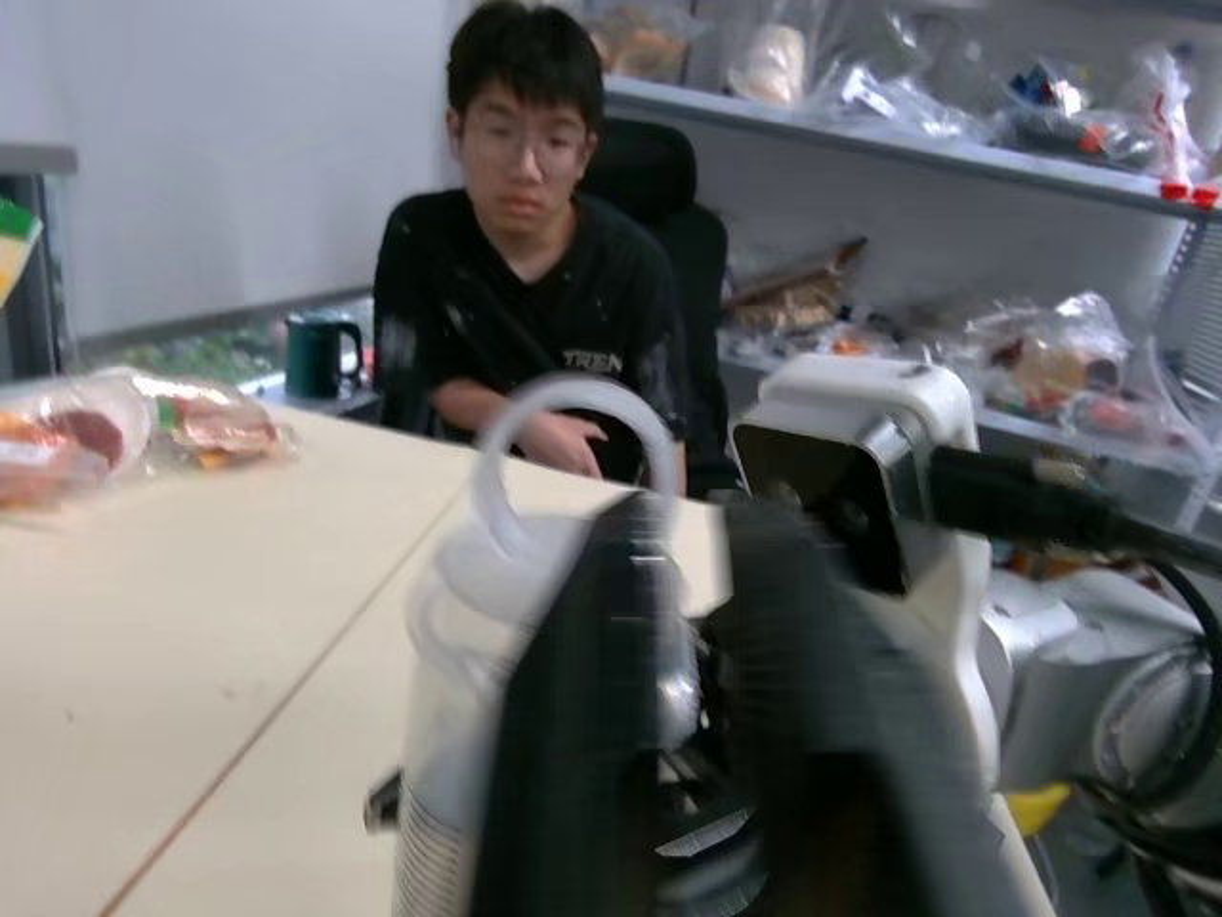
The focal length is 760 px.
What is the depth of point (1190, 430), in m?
1.327
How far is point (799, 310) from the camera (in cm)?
152.6
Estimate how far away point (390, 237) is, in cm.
97.8
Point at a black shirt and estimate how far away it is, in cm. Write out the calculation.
Pixel: (455, 316)
Opposite edges: (378, 276), (679, 326)
Size in pixels = √((679 - 378)² + (326 - 276)²) = 305 px
Physical size ≈ 40.3 cm
Distance = focal length × physical size / size in pixels = 760 × 40.3 / 305 = 100.4 cm
